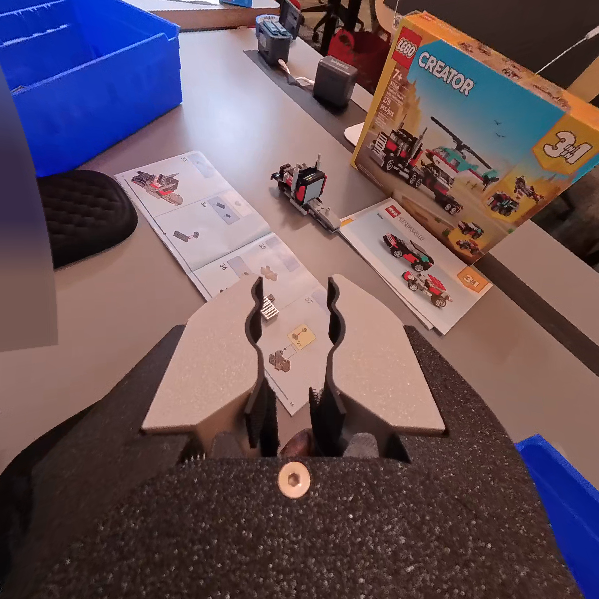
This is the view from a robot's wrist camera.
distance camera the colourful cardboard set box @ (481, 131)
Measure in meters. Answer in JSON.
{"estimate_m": 0.299}

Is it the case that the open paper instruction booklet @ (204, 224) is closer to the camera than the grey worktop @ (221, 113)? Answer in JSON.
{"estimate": true}

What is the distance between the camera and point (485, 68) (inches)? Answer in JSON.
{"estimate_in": 10.7}

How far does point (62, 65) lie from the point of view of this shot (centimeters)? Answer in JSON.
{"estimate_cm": 43.7}

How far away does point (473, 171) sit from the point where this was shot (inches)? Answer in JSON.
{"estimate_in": 12.8}

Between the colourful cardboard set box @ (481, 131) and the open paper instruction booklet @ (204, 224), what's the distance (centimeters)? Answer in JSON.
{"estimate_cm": 34.7}

